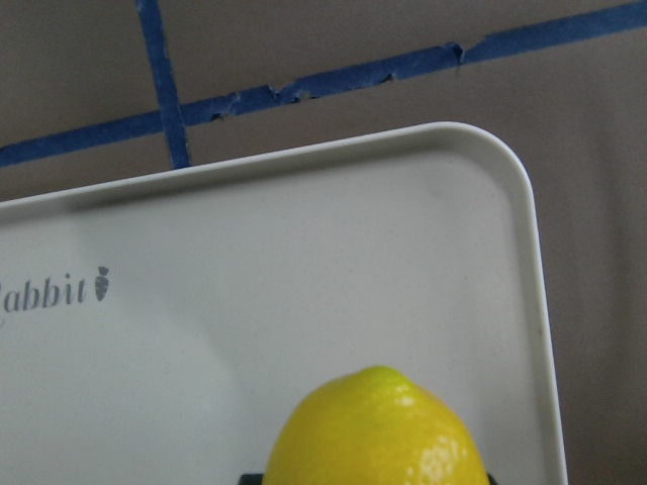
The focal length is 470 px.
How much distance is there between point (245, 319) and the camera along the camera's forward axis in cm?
21.8

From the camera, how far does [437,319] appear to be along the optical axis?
8.03 inches

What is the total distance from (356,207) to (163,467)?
0.162 metres

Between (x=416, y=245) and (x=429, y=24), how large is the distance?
91 millimetres

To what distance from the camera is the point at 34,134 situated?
22.4cm

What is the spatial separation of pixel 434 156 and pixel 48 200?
17.6 centimetres

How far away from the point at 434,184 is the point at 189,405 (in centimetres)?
15.6

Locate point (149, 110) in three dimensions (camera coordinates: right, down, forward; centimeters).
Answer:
(-8.1, -6.0, 21.4)

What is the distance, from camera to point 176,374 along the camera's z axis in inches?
8.91

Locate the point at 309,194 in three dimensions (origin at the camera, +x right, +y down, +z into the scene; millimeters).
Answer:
(-7, -21, 206)

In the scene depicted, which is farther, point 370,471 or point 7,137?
point 7,137

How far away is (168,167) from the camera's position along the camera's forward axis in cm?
21.6

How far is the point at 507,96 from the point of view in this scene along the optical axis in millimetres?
190

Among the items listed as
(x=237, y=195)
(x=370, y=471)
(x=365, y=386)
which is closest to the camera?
(x=370, y=471)

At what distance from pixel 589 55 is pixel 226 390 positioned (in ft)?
0.698

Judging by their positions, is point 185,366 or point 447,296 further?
point 185,366

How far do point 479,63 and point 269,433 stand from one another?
0.190 m

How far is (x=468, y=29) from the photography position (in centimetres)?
18.9

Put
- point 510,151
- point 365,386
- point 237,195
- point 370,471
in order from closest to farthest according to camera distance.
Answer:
point 370,471, point 365,386, point 510,151, point 237,195

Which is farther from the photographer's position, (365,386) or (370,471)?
(365,386)

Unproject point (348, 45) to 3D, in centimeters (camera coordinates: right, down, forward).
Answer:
(1.0, -8.3, 19.8)

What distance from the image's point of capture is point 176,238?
0.218m

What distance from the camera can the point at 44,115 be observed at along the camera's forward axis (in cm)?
22.2
